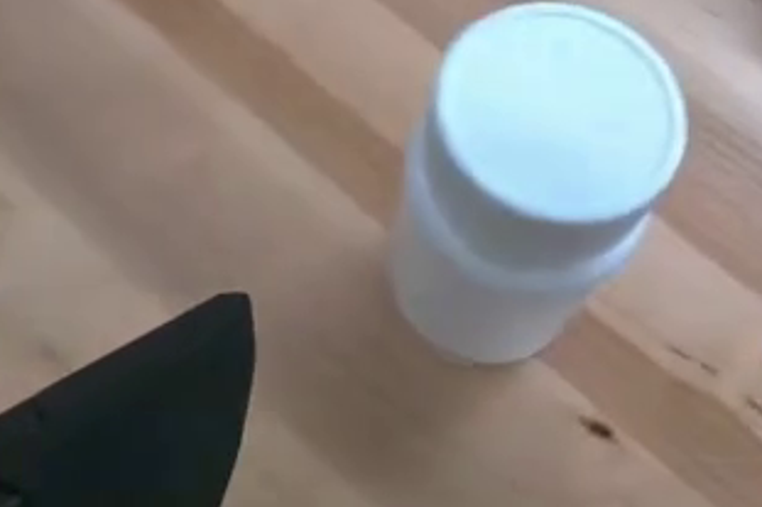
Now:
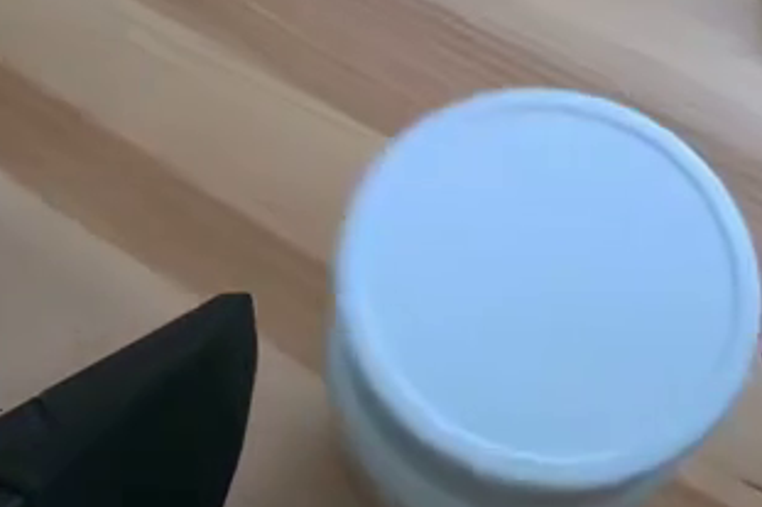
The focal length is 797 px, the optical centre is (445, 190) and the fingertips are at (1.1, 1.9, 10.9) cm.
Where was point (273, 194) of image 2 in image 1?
[358, 84]
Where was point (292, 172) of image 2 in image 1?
[374, 70]
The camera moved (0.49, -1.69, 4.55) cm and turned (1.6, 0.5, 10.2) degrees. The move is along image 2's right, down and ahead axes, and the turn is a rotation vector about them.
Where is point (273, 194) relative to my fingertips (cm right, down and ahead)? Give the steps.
Match in image 1: (358, 84)
Lens distortion: small
Without the rotation = (358, 84) rotated by (-1.6, -0.5, -10.2) degrees = (336, 124)
Parallax in y = 124 - 194 = -70 px
Pixels from centre = 124 - 190 = -66 px
Depth = (focal length * move down - pixels from centre * move ahead) / parallax = (797 * (-1.69) - (-66) * 4.55) / (-70) = (-1346.93 - (-300.3)) / (-70) = -1046.63 / (-70) = 15.0 cm
Right of the camera = (x - centre x) * depth / focal length = (273 - 445) * 15.0 / 797 = -3.2 cm
Down from the camera = (y - centre y) * depth / focal length = (194 - 190) * 15.0 / 797 = 0.1 cm
From the fingertips = (right, down, depth) - fingertips = (-3.2, 0.1, 15.0) - (1.1, 1.9, 10.9) = (-4.3, -1.8, 4.1) cm
Between the fingers? no
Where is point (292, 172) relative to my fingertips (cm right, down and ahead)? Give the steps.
Match in image 1: (374, 70)
Lens distortion: small
Without the rotation = (374, 70) rotated by (-1.6, -0.5, -10.2) degrees = (349, 107)
Parallax in y = 107 - 172 = -65 px
Pixels from centre = 107 - 190 = -83 px
Depth = (focal length * move down - pixels from centre * move ahead) / parallax = (797 * (-1.69) - (-83) * 4.55) / (-65) = (-1346.93 - (-377.65)) / (-65) = -969.28 / (-65) = 14.9 cm
Right of the camera = (x - centre x) * depth / focal length = (292 - 445) * 14.9 / 797 = -2.9 cm
Down from the camera = (y - centre y) * depth / focal length = (172 - 190) * 14.9 / 797 = -0.3 cm
From the fingertips = (right, down, depth) - fingertips = (-2.9, -0.3, 14.9) - (1.1, 1.9, 10.9) = (-4.0, -2.2, 4.0) cm
Between the fingers? no
